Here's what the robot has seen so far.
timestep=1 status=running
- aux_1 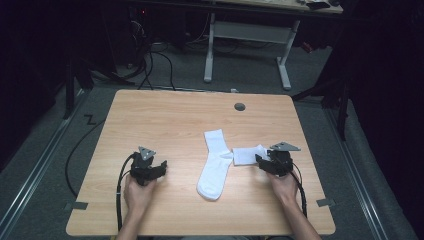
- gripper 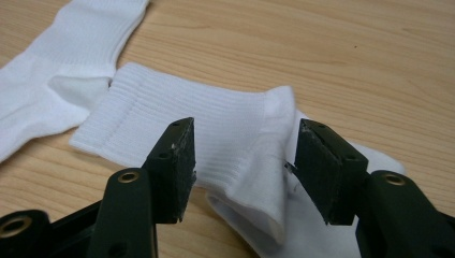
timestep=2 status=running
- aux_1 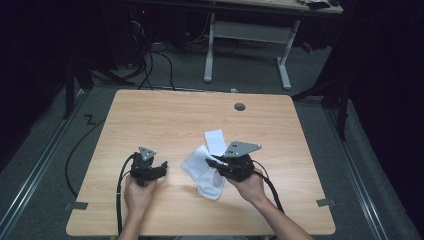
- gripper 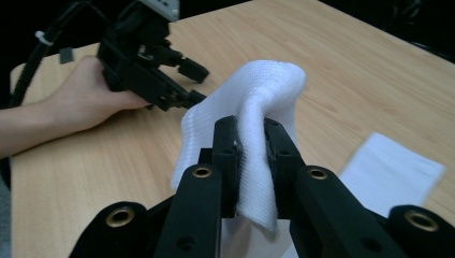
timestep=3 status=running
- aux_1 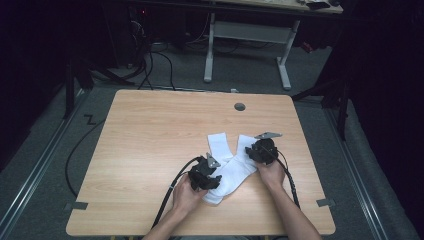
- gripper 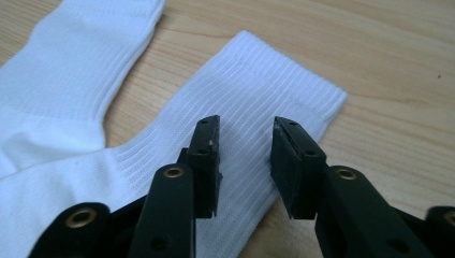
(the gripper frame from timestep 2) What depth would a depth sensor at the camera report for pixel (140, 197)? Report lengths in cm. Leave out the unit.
22.7

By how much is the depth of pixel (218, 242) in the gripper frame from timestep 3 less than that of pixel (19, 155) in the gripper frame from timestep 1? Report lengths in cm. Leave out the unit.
5.5

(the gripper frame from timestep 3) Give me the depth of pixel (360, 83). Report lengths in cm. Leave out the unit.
13.2

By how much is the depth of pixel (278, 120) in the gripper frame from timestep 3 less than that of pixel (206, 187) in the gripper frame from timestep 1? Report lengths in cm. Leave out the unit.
2.3

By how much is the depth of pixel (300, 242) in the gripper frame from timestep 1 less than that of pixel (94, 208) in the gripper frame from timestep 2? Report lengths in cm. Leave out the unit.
12.7

